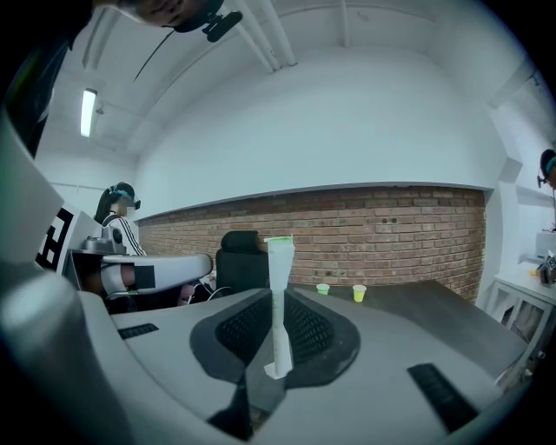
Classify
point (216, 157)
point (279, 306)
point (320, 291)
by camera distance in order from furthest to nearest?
point (216, 157) > point (320, 291) > point (279, 306)

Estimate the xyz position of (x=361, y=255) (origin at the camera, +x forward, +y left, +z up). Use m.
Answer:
(0.740, -0.534, -0.206)

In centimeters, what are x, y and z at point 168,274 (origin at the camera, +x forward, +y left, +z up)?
(9.2, 9.8, -4.6)

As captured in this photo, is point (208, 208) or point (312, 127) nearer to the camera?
point (312, 127)

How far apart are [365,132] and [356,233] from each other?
63.9cm

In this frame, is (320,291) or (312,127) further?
(312,127)

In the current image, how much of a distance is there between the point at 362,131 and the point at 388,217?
563 millimetres

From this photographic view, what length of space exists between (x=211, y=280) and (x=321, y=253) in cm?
88.6

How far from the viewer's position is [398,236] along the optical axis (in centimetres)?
65.8

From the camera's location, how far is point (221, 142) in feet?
3.332

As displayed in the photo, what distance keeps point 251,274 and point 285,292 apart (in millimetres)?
826

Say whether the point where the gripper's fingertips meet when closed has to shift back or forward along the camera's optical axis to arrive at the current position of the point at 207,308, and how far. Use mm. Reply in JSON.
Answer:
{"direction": "back", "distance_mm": 40}

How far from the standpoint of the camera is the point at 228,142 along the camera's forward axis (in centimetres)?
98.2

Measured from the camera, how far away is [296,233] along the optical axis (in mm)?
898

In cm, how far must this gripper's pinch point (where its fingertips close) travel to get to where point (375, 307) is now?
71.5

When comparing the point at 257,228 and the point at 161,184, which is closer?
the point at 257,228

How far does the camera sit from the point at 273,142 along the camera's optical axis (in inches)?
32.94

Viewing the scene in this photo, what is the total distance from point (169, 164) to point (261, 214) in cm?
152.1

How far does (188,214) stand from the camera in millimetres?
1334

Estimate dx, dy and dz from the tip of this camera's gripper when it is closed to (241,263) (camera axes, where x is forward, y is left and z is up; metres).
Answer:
(0.795, 0.251, -0.242)

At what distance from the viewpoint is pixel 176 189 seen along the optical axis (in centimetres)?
124.7

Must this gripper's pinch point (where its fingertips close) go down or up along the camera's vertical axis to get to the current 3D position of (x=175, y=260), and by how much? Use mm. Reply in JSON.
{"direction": "up", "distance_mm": 19}

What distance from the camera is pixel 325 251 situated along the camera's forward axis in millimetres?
824

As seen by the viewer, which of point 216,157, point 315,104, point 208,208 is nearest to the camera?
point 315,104

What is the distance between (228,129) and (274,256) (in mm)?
1310

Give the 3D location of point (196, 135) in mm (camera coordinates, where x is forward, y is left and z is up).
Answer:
(1168, 907, 982)

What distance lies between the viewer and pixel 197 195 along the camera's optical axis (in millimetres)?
1094
